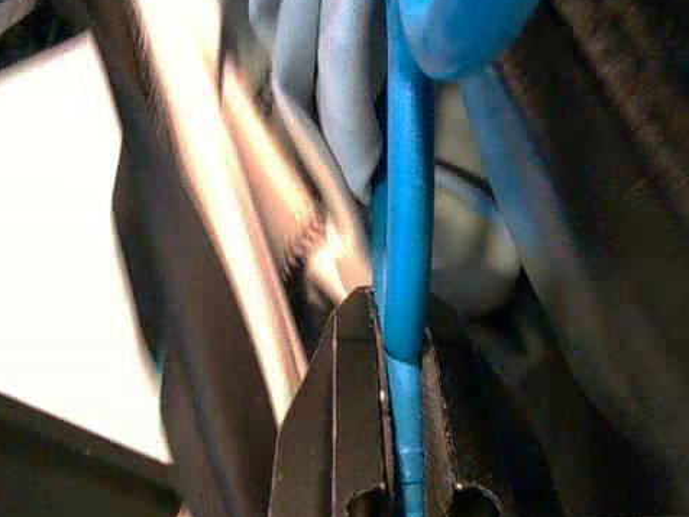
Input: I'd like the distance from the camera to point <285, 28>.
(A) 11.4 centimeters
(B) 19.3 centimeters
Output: A
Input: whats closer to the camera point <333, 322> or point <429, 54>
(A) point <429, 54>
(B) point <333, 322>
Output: A
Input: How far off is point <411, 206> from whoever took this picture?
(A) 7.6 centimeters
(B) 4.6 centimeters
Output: A
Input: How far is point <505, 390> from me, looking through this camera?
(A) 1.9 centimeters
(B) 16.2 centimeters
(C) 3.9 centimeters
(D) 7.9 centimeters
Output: D
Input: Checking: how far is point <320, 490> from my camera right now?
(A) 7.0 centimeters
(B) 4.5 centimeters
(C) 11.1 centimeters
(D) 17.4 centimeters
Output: A
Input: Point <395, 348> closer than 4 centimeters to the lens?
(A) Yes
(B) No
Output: B
